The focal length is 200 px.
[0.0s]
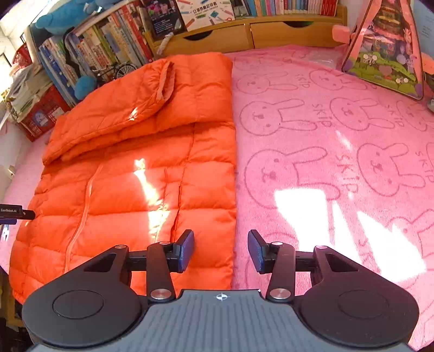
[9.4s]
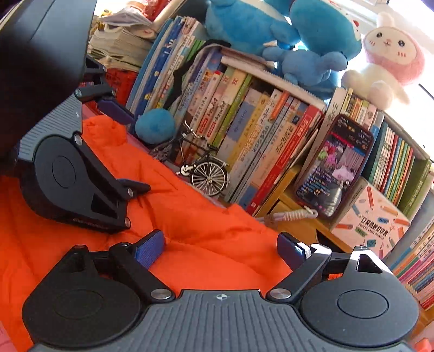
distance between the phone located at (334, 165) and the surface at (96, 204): 0.306 meters
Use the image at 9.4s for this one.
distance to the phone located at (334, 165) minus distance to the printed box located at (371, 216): 0.041 meters
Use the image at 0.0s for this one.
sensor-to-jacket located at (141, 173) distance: 0.229 meters
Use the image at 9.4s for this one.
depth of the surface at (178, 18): 0.294 meters
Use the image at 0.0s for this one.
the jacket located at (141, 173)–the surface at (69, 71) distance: 0.544 meters
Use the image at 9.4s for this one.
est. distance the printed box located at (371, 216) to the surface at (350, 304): 0.265 meters
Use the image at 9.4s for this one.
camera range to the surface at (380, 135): 0.262 meters
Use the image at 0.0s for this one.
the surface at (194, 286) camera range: 0.151 meters
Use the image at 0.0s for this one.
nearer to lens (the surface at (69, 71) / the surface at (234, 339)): the surface at (234, 339)
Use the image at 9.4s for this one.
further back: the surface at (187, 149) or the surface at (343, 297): the surface at (187, 149)
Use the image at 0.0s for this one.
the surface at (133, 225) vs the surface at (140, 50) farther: the surface at (140, 50)
